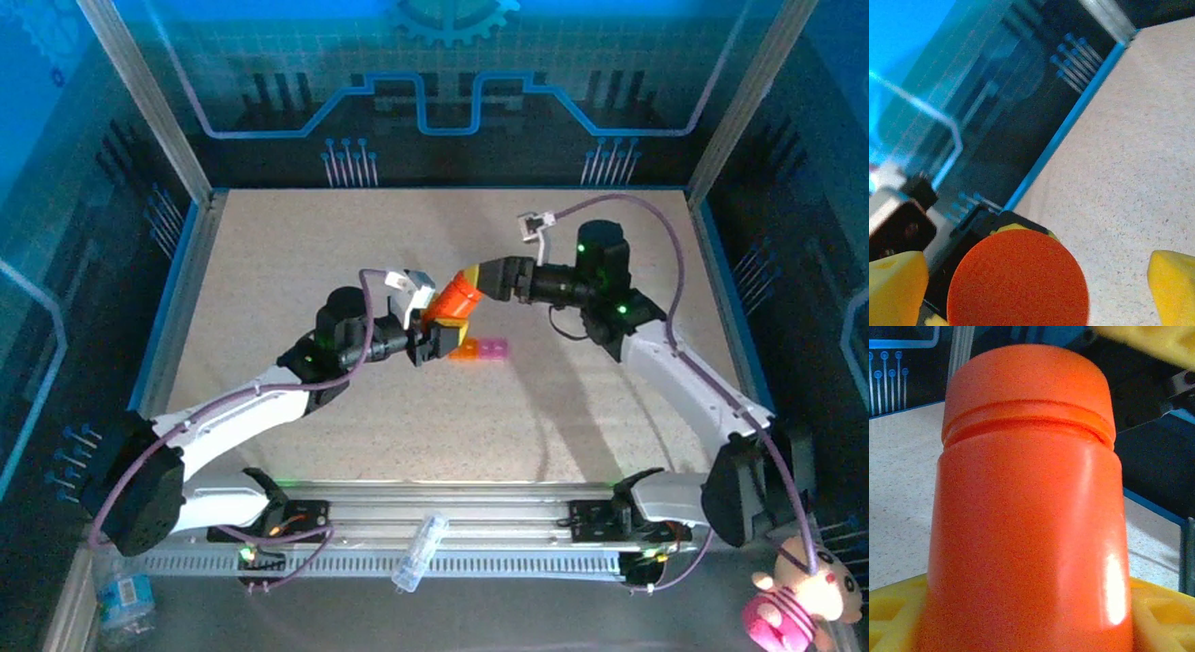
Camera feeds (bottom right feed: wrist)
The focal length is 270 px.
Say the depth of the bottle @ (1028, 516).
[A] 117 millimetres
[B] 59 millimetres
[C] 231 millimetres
B
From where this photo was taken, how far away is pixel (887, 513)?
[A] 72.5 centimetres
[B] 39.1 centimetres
B
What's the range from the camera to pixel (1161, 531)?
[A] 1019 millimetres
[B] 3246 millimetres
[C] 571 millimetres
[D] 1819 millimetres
C
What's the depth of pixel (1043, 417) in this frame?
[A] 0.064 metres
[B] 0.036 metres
A
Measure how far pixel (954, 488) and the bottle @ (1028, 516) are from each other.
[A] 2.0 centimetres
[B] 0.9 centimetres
A
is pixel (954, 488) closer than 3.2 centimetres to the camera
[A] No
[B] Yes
A
